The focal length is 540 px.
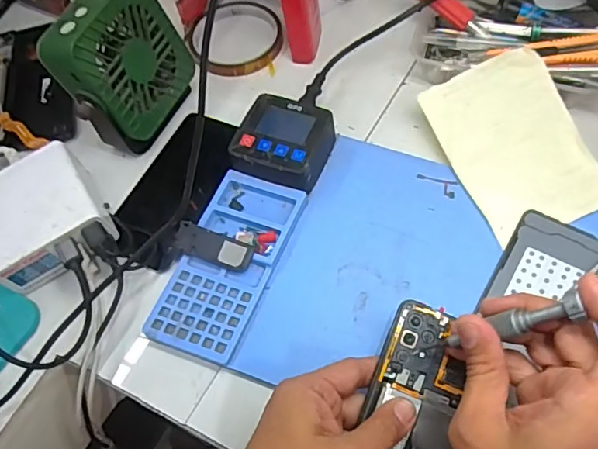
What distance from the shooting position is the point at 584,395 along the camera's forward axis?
0.235 m

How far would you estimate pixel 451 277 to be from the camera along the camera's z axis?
0.396 m

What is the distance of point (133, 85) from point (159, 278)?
0.515 ft

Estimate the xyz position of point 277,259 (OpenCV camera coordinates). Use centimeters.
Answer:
(-1.5, 2.8, 41.2)

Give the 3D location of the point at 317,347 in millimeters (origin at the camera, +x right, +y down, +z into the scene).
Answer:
(14, 89, 380)

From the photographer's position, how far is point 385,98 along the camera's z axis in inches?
19.92

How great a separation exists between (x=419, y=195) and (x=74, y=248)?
10.57 inches

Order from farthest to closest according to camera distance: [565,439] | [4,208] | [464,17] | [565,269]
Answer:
[464,17] → [4,208] → [565,269] → [565,439]

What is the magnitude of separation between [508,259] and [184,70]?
321 millimetres

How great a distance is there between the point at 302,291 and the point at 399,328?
3.42 inches

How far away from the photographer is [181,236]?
422 mm

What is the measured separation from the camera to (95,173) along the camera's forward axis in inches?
19.25

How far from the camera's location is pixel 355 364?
0.331m

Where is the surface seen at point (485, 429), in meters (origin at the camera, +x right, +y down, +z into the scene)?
(0.096, 0.106, 0.260)

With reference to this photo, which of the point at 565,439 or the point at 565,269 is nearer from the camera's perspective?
the point at 565,439

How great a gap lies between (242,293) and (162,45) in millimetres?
225

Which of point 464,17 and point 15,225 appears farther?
point 464,17

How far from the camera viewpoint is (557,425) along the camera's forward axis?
234mm

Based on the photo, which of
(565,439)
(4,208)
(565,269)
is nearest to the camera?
(565,439)

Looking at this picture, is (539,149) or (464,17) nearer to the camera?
(539,149)

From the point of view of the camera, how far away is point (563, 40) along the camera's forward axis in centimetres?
46.1

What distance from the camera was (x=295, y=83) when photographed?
0.533m

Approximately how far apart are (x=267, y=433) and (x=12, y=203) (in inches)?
10.71
